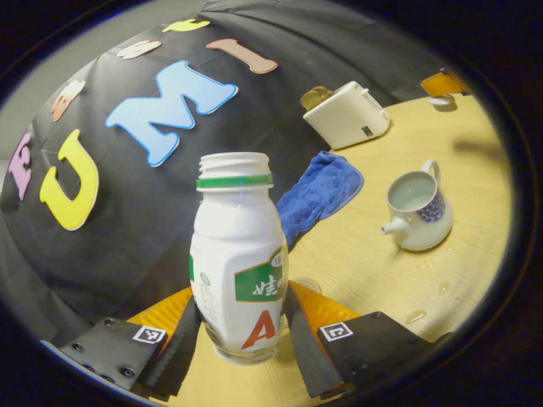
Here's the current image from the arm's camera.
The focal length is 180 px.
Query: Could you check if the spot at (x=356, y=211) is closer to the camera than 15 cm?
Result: No
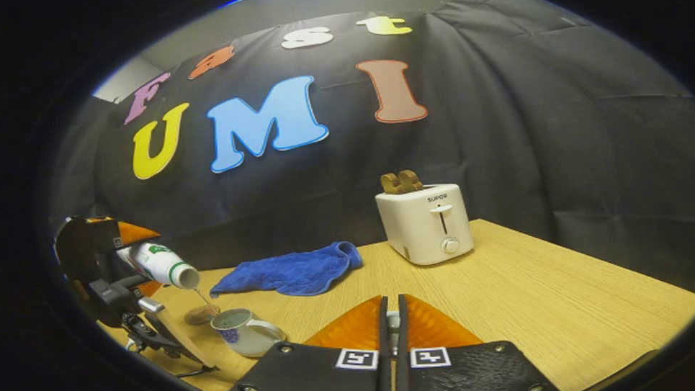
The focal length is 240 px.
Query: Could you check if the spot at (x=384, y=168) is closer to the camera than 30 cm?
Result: No
